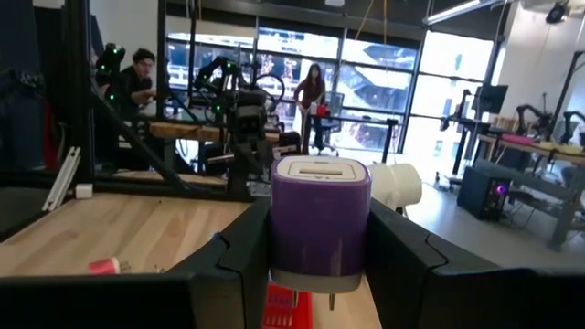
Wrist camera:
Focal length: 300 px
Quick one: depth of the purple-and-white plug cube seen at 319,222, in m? 0.09m
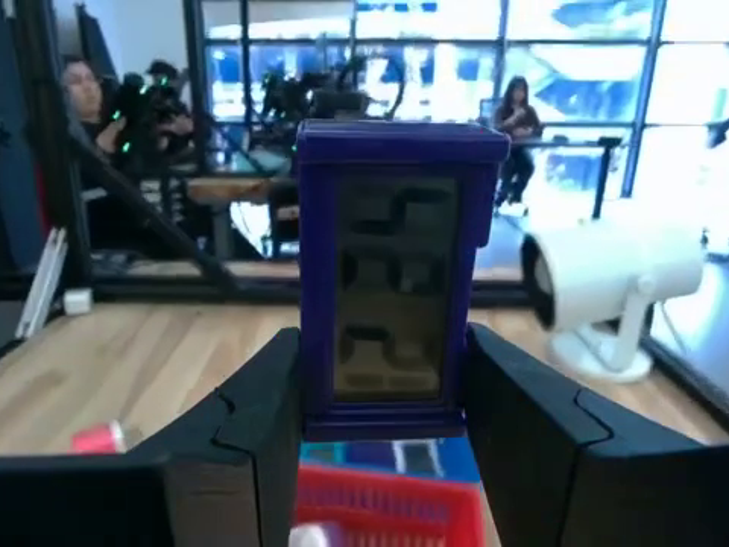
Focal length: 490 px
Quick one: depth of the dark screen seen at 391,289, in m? 0.09m
